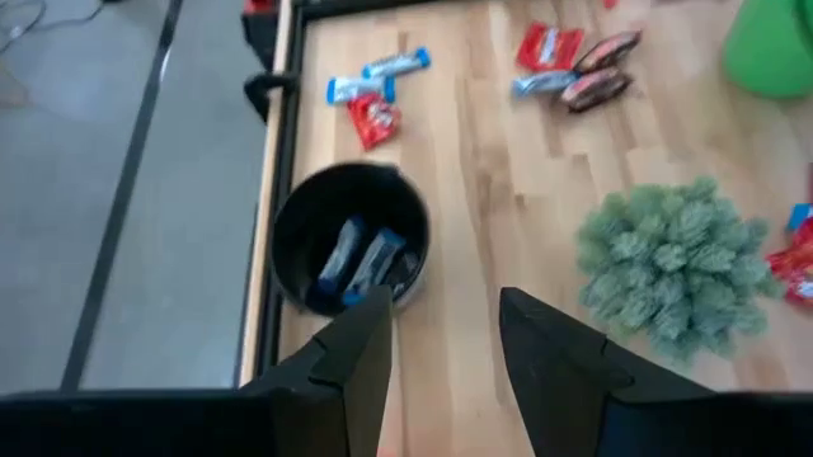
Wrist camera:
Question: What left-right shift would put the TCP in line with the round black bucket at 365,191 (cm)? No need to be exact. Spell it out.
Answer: six centimetres to the left

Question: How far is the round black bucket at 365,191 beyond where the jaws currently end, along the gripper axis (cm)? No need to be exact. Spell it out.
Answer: thirty-one centimetres

